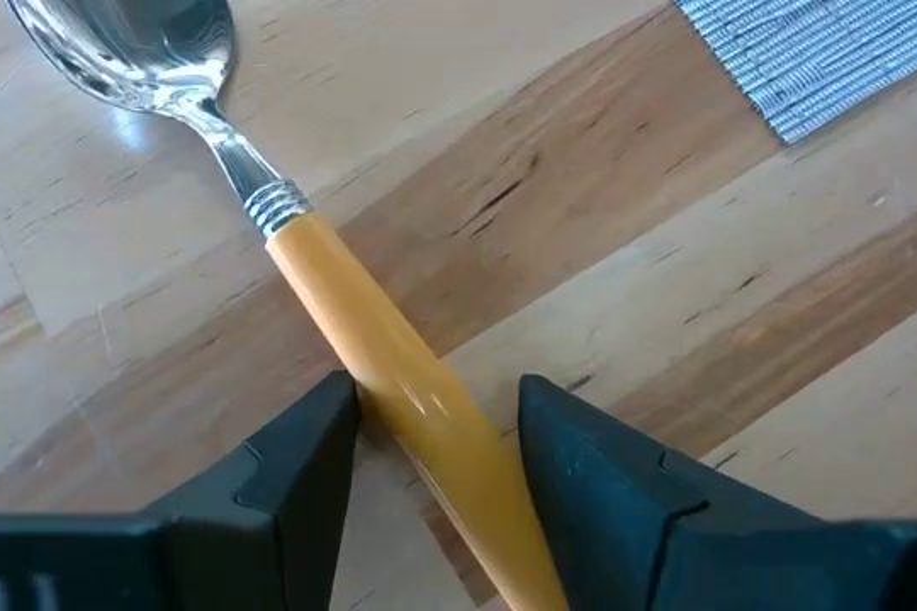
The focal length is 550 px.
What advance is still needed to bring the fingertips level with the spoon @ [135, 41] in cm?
It's 2.6 centimeters.
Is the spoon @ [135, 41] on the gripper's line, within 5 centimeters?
no
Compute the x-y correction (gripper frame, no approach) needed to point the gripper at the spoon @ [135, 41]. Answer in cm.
The gripper should go 6.3 centimeters left and 6.9 centimeters up.
